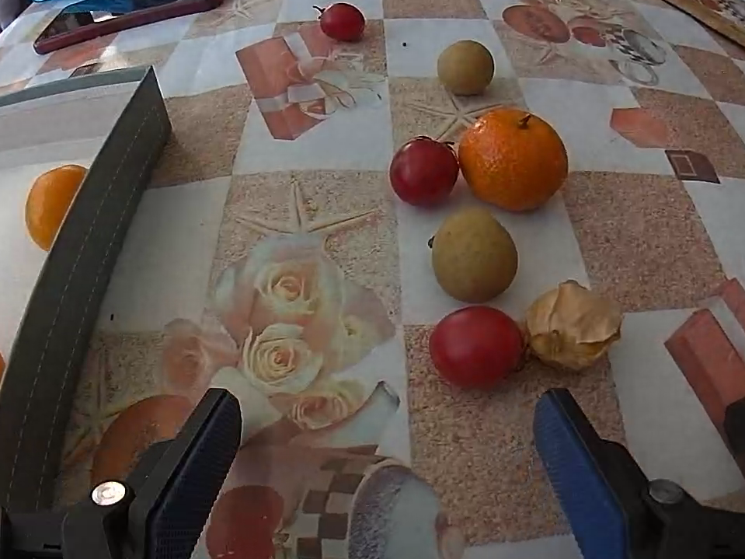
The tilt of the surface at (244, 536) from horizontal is 2°.
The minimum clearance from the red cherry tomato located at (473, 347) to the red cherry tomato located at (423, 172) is 5cm.
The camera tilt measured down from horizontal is 57°.
